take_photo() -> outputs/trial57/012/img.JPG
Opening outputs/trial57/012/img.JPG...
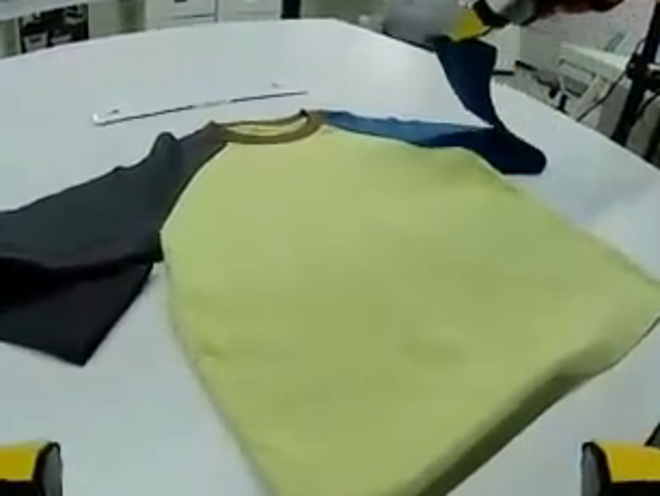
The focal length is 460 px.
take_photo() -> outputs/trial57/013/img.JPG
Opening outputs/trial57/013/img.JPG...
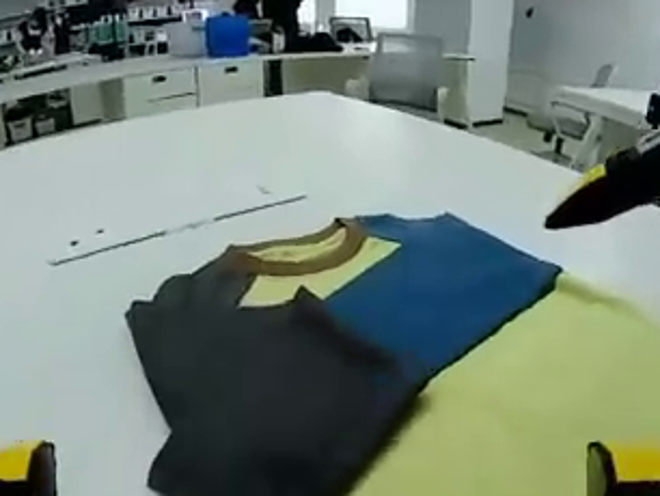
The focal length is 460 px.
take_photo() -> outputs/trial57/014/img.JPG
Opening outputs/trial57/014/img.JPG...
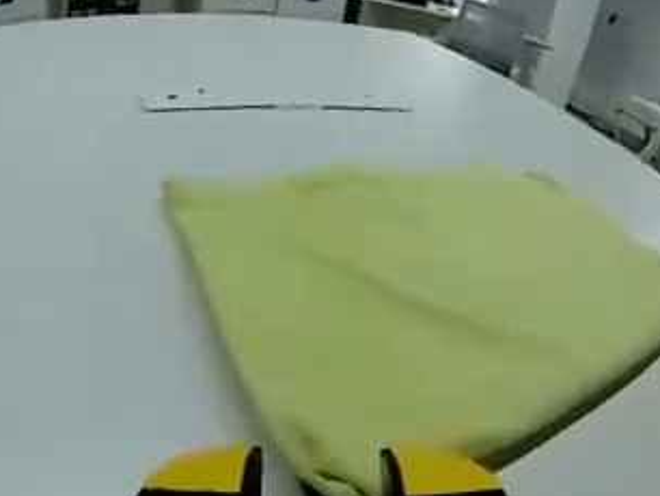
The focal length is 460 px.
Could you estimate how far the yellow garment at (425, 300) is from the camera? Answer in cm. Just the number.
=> 22.7
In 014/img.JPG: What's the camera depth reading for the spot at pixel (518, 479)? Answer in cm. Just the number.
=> 15.5
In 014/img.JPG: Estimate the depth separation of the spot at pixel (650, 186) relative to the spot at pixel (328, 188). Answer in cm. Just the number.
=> 22.9
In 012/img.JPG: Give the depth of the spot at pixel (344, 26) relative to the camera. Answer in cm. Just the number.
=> 112.4
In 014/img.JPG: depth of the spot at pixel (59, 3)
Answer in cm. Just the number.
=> 183.1
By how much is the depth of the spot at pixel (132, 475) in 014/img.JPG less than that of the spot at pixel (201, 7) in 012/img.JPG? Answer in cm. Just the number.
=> 199.9
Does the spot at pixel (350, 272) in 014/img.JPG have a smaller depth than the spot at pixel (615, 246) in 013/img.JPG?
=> Yes.
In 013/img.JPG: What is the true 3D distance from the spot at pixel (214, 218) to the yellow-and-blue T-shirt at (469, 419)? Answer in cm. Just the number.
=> 33.3
